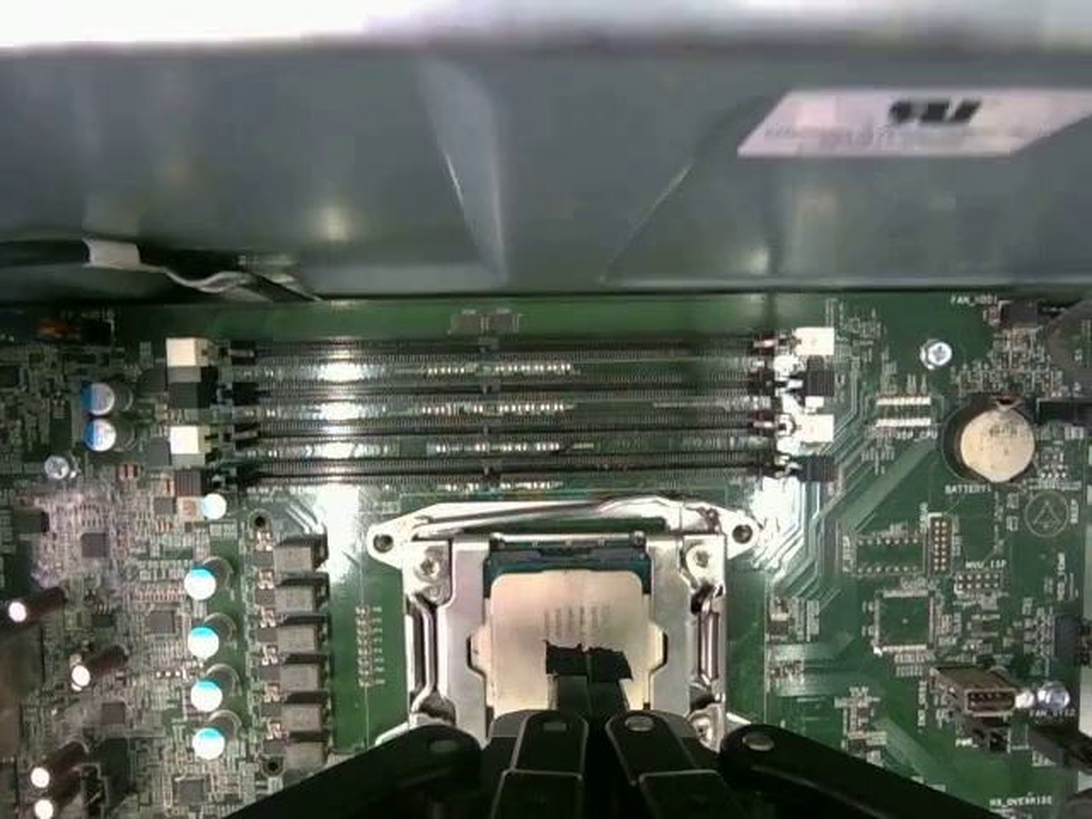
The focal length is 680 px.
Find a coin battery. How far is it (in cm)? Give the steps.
Position in the image: (990, 439)
Opposite edges: (969, 418), (1023, 472)
Apparent size = √((1023 - 969)² + (472 - 418)²) = 76 px
Physical size ≈ 2.1 cm
Depth = focal length × physical size / apparent size = 680 × 2.1 / 76 = 18.8 cm
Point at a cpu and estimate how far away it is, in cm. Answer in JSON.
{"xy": [563, 623], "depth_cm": 17.3}
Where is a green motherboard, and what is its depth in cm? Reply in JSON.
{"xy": [871, 563], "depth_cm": 18.4}
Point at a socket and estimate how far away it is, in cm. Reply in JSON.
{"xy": [425, 598], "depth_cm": 17.7}
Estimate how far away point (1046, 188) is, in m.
0.088
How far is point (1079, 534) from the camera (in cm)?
18.5
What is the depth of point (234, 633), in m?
0.179
